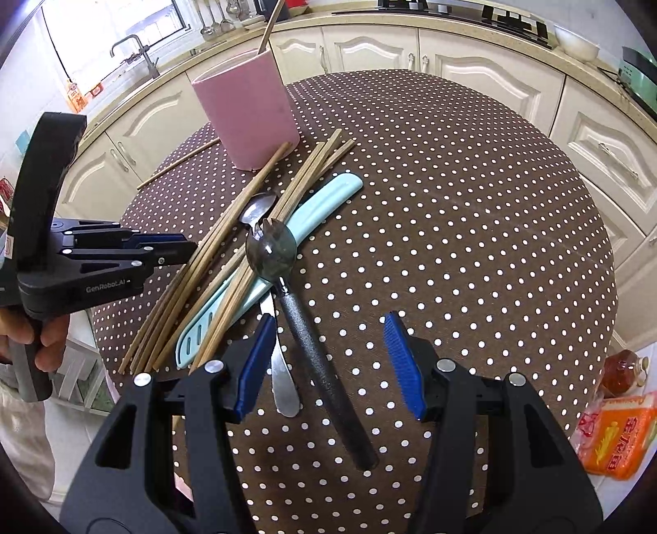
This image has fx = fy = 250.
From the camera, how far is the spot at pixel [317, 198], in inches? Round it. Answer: About 7 in
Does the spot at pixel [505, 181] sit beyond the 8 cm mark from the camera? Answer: Yes
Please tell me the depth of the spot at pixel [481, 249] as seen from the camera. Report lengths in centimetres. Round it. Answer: About 15 cm
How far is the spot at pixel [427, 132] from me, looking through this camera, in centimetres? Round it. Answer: About 23 cm
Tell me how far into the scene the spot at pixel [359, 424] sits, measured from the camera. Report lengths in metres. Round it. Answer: About 0.11 m
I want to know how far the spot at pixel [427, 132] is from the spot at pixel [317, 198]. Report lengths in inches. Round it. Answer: About 6 in
